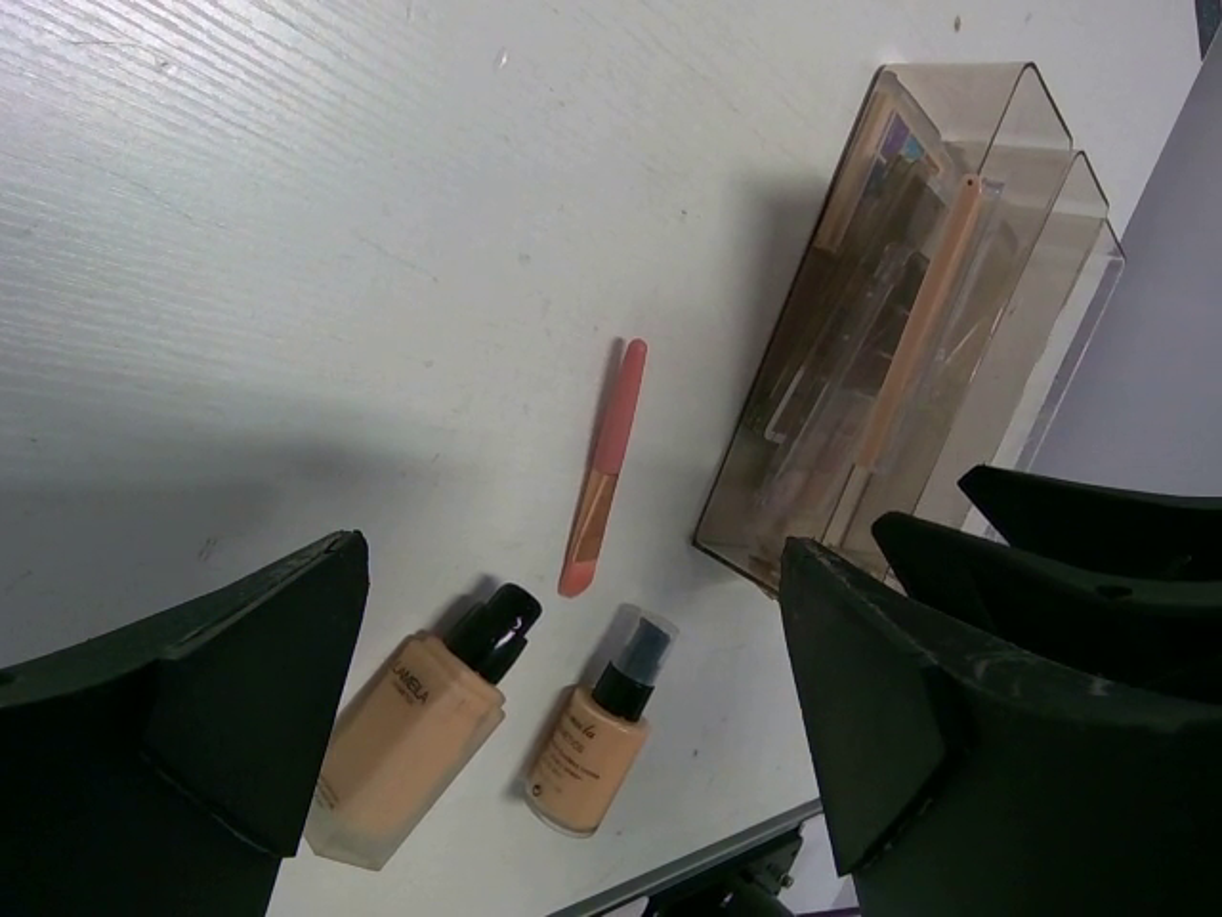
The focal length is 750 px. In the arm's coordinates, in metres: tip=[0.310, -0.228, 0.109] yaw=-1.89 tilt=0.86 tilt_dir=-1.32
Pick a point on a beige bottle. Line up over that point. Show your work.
Beige bottle: pixel (409, 734)
Spot straight below the gripper: (348, 418)
Error right in the image ~ -0.006 m (measured parallel to the ground, though from here the point appears right of the landing spot)
Error up in the image ~ -0.099 m
Image right, in the arm's axes = (cos(yaw), sin(yaw)) = (cos(-1.89), sin(-1.89)) = (-0.314, -0.949)
Image up, in the arm's axes = (-sin(yaw), cos(yaw)) = (0.949, -0.314)
Move = error right * image right + error up * image up = -0.006 * (-0.314, -0.949) + (-0.099) * (0.949, -0.314) = (-0.092, 0.037) m
Target = tip + move = (0.310, -0.228) + (-0.092, 0.037) = (0.218, -0.191) m
Length of the move = sqrt((-0.092)**2 + 0.037**2) = 0.099 m
Lined up to begin with (within 0.02 m)? 0.099 >= 0.02, so no
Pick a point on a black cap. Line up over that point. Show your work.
Black cap: pixel (485, 639)
Spot straight below the gripper: (348, 418)
Error right in the image ~ 0.027 m
Error up in the image ~ -0.082 m
Image right, in the arm's axes = (cos(yaw), sin(yaw)) = (cos(-1.89), sin(-1.89)) = (-0.314, -0.949)
Image up, in the arm's axes = (-sin(yaw), cos(yaw)) = (0.949, -0.314)
Move = error right * image right + error up * image up = 0.027 * (-0.314, -0.949) + (-0.082) * (0.949, -0.314) = (-0.086, 0.000) m
Target = tip + move = (0.310, -0.228) + (-0.086, 0.000) = (0.224, -0.228) m
Length of the move = sqrt((-0.086)**2 + 0.000**2) = 0.086 m
Lined up to begin with (within 0.02 m)? 0.086 >= 0.02, so no
